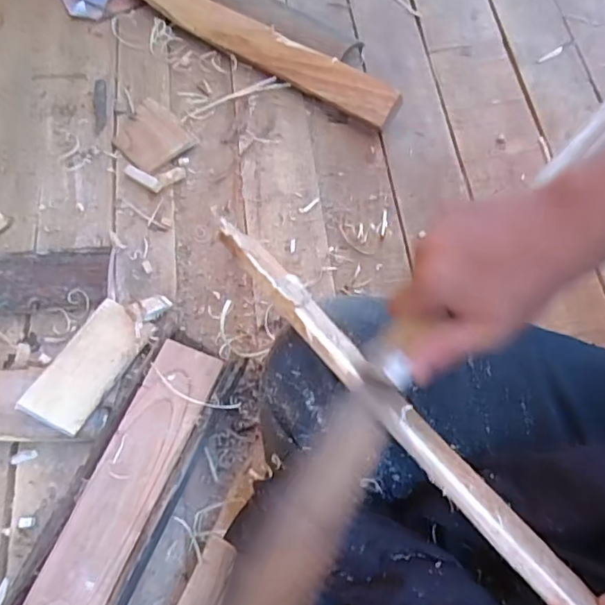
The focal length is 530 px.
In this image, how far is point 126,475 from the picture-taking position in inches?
17.80

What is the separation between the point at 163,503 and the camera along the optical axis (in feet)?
1.450

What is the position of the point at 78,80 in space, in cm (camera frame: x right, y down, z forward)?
(-31.5, -30.8, 80.8)

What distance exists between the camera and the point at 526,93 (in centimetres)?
72.7

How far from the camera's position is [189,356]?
50.3 cm

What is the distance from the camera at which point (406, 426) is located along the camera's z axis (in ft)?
0.939

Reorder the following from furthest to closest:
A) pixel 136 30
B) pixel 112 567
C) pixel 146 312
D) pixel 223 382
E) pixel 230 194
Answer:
pixel 136 30 → pixel 230 194 → pixel 146 312 → pixel 223 382 → pixel 112 567

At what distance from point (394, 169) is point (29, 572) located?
1.882 ft

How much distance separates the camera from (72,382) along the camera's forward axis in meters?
0.533

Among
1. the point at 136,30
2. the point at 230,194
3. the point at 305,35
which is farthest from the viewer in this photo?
the point at 136,30

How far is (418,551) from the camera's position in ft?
0.964

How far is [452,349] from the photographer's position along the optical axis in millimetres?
286

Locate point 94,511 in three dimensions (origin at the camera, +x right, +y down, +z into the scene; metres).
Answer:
(-0.173, 0.176, 0.438)

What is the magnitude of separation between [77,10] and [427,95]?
543 millimetres

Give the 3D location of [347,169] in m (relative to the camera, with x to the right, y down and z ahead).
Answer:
(0.059, -0.164, 0.690)

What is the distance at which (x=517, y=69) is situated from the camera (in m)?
0.752

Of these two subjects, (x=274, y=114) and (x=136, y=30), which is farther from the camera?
(x=136, y=30)

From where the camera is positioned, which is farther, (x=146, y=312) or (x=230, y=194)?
(x=230, y=194)

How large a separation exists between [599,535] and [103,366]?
46.4 cm

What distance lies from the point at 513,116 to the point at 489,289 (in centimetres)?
51.5

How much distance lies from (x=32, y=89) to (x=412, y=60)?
1.760 ft

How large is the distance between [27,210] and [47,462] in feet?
1.071

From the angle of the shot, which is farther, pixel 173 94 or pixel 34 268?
pixel 173 94
